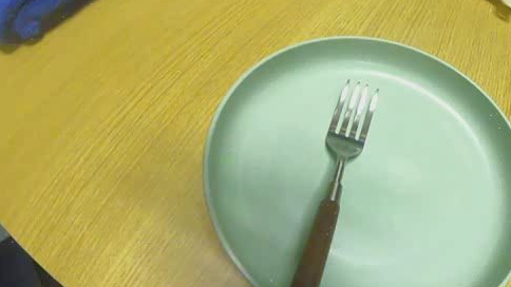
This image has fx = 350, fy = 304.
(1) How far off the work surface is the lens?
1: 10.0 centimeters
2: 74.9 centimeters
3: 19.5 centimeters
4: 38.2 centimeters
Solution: 3
